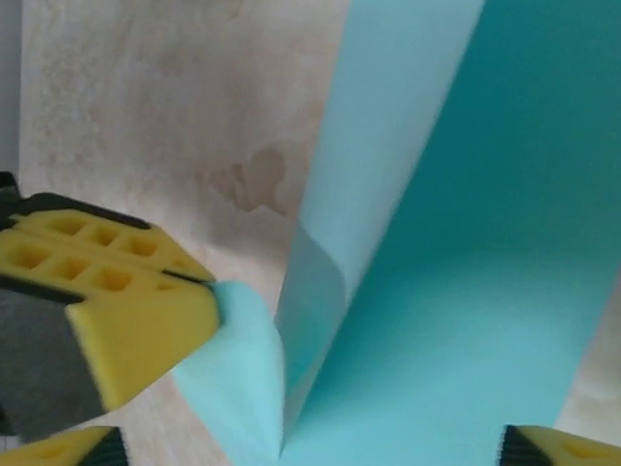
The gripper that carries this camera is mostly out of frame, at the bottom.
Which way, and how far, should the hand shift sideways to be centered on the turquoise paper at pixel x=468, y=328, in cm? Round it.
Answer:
It comes to 4 cm to the right.
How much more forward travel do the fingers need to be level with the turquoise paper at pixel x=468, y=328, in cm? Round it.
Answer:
5 cm ahead.
